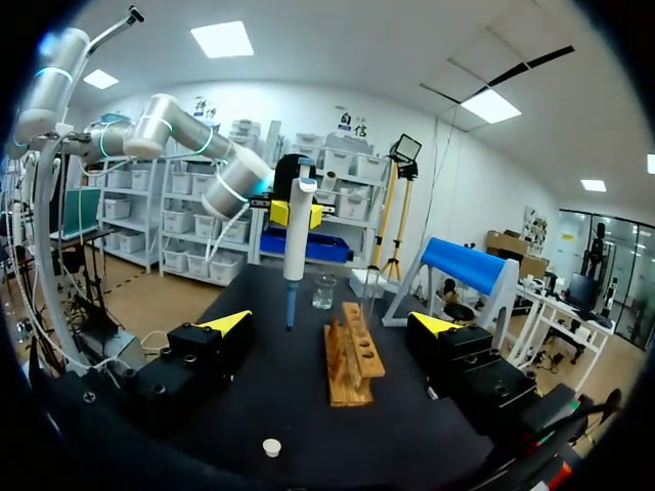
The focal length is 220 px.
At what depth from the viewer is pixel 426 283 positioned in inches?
111.57

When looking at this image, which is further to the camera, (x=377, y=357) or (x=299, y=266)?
(x=377, y=357)

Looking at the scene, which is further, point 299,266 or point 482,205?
point 482,205

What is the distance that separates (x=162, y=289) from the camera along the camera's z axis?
5.500ft

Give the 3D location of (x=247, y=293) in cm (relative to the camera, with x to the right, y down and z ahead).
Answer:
(-26.2, 16.5, 61.8)

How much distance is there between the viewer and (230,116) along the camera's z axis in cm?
221.8

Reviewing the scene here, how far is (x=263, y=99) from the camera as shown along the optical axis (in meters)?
2.229

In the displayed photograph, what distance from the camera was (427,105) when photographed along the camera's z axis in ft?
7.378

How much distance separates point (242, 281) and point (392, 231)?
2238mm

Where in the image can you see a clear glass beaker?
[324, 292]

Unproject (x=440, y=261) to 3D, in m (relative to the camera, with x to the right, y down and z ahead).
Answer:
(0.251, 0.050, 0.454)

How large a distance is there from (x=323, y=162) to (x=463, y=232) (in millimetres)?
2261

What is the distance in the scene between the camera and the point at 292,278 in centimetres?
25.4

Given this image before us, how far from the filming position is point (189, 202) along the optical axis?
2.279 meters

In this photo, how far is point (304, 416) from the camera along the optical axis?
0.238 meters

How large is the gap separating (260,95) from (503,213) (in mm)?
4162

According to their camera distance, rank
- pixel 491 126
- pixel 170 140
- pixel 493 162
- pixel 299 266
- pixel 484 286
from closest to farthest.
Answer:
pixel 299 266 < pixel 484 286 < pixel 170 140 < pixel 491 126 < pixel 493 162

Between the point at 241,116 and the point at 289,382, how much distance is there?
285.5 centimetres
